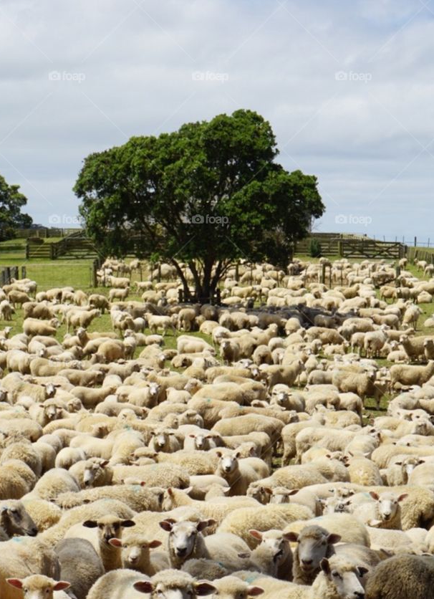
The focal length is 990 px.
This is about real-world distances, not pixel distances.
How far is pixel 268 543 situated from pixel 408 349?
71.0 ft

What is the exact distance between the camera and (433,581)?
869 cm

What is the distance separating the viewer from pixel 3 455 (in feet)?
48.7

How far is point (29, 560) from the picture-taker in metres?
9.16

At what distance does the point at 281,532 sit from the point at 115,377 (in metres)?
14.2

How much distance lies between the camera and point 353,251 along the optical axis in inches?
2922

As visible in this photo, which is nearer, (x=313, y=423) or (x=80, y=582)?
(x=80, y=582)

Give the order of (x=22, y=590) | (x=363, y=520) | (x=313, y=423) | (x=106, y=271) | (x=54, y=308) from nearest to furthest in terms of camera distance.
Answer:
1. (x=22, y=590)
2. (x=363, y=520)
3. (x=313, y=423)
4. (x=54, y=308)
5. (x=106, y=271)

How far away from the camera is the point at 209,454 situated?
611 inches

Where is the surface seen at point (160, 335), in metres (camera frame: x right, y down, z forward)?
(-1.95, 1.24, 33.78)

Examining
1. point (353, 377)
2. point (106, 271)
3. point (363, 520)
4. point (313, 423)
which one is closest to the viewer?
point (363, 520)

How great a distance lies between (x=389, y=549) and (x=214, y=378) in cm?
1439

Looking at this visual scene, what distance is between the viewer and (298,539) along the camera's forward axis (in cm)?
962

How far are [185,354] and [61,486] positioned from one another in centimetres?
1591

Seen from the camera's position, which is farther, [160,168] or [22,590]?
[160,168]

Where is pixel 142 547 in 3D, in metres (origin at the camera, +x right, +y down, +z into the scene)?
(-0.70, 2.34, 9.26)

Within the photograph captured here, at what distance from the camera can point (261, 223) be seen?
40.5 meters

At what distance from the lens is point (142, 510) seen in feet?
40.5

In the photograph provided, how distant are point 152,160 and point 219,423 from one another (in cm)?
2557

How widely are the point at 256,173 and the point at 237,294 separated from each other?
7.32 meters

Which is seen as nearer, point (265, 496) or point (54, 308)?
point (265, 496)

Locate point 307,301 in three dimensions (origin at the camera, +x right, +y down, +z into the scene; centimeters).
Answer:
(401, 8, 4385)

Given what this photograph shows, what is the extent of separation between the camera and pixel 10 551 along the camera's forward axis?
916cm
